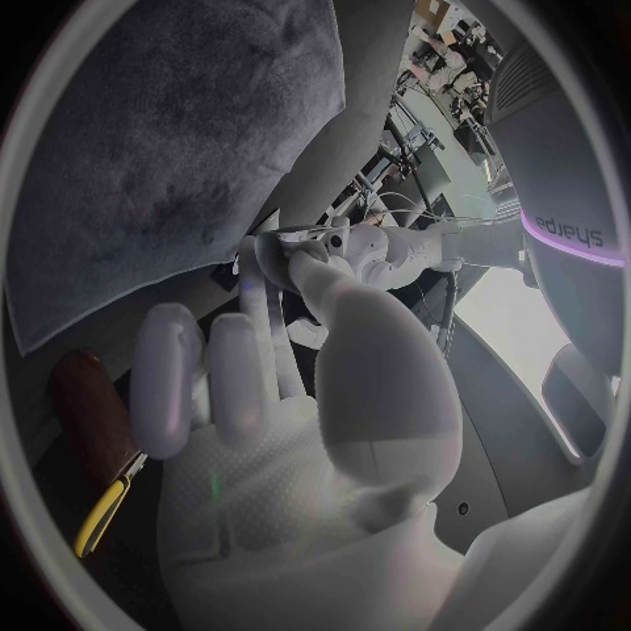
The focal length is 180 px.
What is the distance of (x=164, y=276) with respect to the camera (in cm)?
17.3

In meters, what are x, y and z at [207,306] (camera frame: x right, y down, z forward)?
(-0.232, -0.015, 0.352)

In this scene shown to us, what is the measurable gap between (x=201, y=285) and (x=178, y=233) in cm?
13.8

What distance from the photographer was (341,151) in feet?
1.117

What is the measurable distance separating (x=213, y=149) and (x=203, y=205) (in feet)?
0.185

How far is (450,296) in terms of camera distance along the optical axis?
2.185 feet

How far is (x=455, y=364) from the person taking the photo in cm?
162.1

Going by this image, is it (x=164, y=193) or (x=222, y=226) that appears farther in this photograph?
(x=222, y=226)

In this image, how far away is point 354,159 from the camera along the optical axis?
0.445 m

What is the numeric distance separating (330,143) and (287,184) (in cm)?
11.3

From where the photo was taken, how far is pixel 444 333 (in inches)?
25.70

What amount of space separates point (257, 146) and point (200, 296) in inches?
9.28

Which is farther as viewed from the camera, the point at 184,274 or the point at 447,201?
the point at 447,201

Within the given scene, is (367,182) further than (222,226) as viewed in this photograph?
Yes

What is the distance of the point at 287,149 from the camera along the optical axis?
0.204m

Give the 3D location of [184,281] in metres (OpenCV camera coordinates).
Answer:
(-0.189, -0.040, 0.222)

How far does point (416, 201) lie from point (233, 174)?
1.411m

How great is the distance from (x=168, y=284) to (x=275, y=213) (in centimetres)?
22.4

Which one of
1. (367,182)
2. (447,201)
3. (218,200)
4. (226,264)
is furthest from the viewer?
(447,201)

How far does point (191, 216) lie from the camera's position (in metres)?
0.154

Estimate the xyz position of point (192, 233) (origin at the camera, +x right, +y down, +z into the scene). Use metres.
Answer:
(-0.141, -0.078, 0.173)

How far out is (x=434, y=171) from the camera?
3.415 feet

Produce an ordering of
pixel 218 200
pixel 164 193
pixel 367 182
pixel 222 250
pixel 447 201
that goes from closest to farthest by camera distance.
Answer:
pixel 164 193
pixel 218 200
pixel 222 250
pixel 367 182
pixel 447 201
